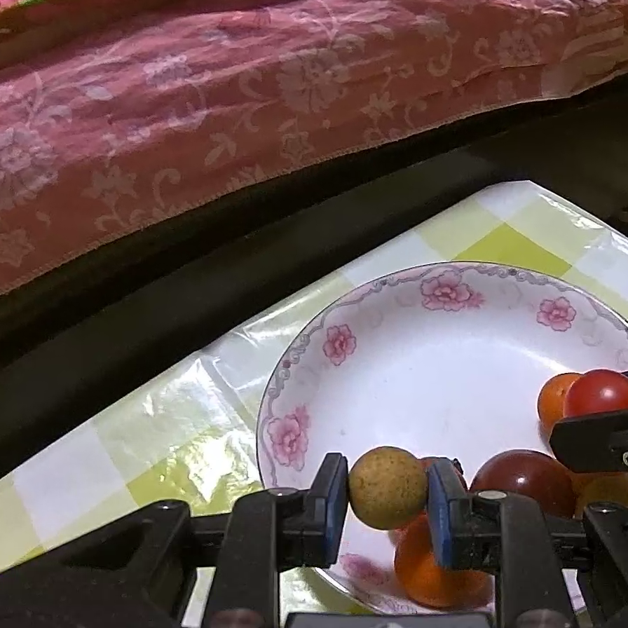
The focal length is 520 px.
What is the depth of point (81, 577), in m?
0.060
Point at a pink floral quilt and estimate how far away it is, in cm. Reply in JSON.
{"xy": [244, 36], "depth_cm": 23.2}
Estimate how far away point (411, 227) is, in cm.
33.4
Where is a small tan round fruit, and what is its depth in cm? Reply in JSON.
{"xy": [388, 488], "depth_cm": 14.7}
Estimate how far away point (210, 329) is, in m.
0.285
